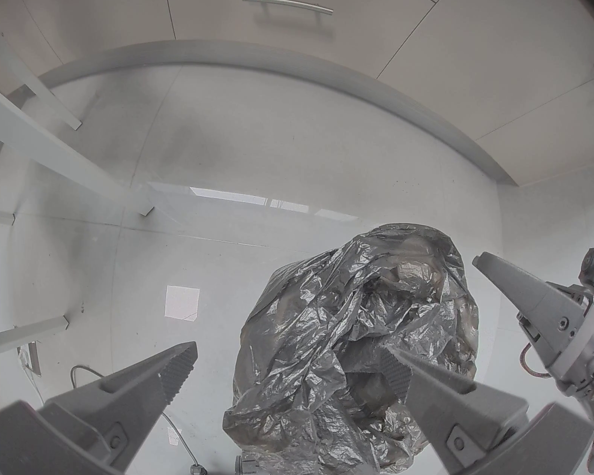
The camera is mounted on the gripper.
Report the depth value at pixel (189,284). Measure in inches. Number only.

12

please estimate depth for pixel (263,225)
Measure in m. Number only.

0.36

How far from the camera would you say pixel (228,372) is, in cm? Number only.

31

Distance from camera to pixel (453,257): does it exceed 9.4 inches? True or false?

False

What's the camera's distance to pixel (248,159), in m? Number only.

0.38

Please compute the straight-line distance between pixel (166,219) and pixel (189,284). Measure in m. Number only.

0.13

